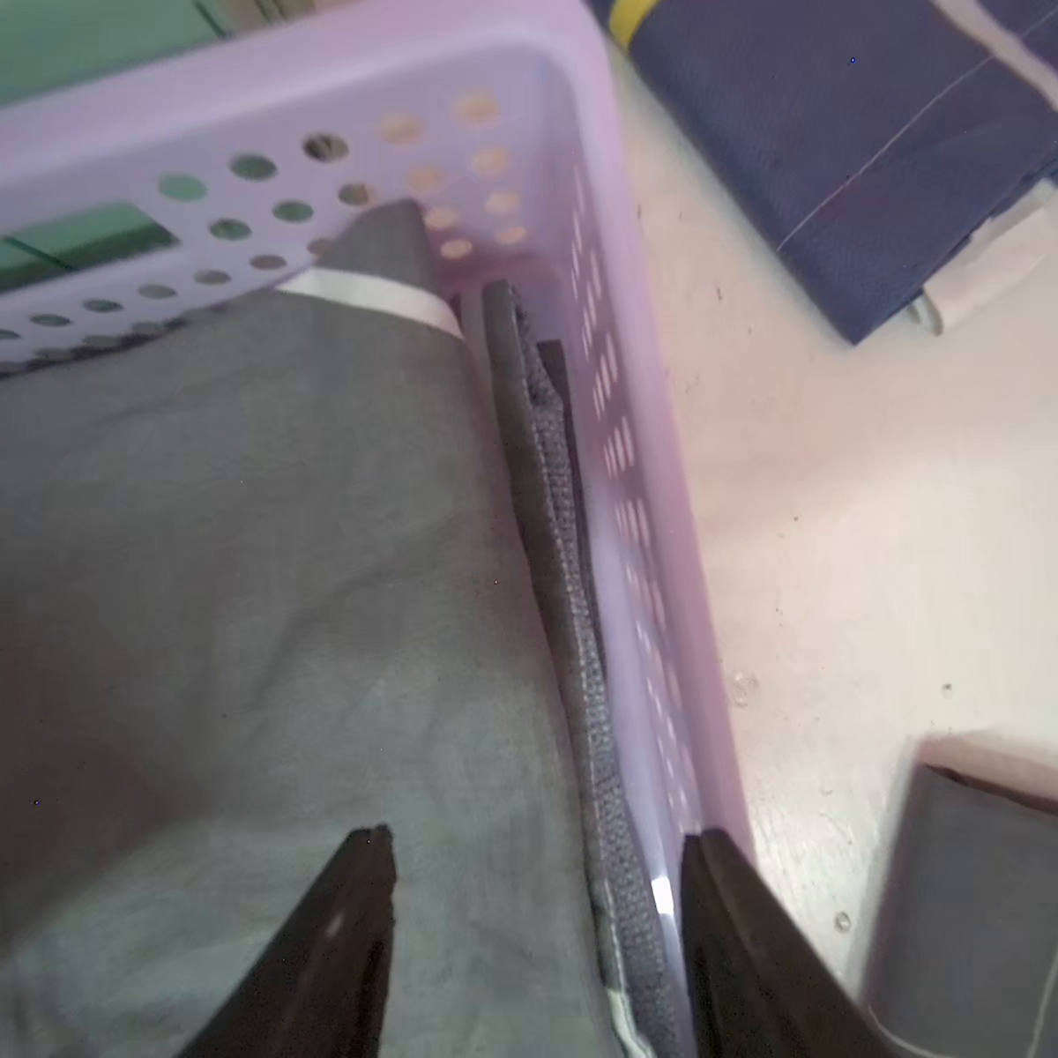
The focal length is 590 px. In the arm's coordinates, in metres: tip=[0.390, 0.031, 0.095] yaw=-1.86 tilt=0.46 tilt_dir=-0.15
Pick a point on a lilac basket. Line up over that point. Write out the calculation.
Lilac basket: pixel (451, 100)
Spot straight below the gripper: (576, 725)
Error right in the picture ≈ -0.025 m
Error up in the picture ≈ 0.128 m
Picture right, in the arm's axes = (cos(yaw), sin(yaw)) = (cos(-1.86), sin(-1.86)) = (-0.285, -0.958)
Picture up, in the arm's axes = (-sin(yaw), cos(yaw)) = (0.958, -0.285)
Move = error right × picture right + error up × picture up = -0.025 × (-0.285, -0.958) + 0.128 × (0.958, -0.285) = (0.130, -0.013) m
Goal = tip + move = (0.390, 0.031) + (0.130, -0.013) = (0.520, 0.018) m
Length of the move = √(0.130² + (-0.013)²) = 0.131 m
Already lined up (within 0.02 m)? 0.131 ≥ 0.02, so no
